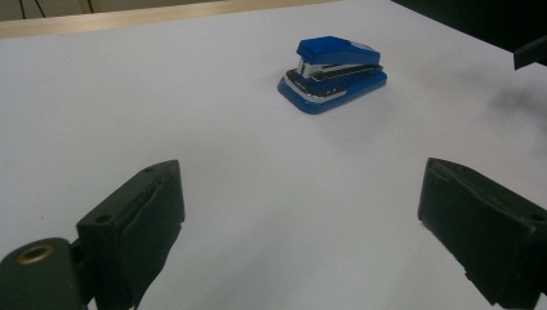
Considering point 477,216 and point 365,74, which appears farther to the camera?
point 365,74

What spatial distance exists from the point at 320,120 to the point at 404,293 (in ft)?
0.512

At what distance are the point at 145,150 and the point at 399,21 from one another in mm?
497

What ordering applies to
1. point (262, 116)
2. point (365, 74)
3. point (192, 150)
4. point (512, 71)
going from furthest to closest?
point (512, 71), point (365, 74), point (262, 116), point (192, 150)

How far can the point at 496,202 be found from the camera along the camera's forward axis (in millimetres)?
67

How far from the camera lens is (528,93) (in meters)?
0.386

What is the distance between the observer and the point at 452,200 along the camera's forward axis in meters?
0.079

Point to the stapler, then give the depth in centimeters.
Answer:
(333, 74), 27.6 centimeters

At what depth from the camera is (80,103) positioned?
22.6cm

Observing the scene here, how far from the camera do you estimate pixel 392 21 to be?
1.627 feet

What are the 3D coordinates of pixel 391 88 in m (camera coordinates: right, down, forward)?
(0.139, -0.079, 0.331)

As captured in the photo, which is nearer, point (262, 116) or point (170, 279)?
point (170, 279)

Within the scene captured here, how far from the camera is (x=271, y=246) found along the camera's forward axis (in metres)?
0.171

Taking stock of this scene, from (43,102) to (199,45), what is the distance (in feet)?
0.535

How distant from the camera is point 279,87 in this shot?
0.933ft

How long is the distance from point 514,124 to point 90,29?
0.493m

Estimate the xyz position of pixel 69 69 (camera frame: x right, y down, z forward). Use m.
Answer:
(-0.187, -0.079, 0.254)

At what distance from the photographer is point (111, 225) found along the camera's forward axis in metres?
0.060
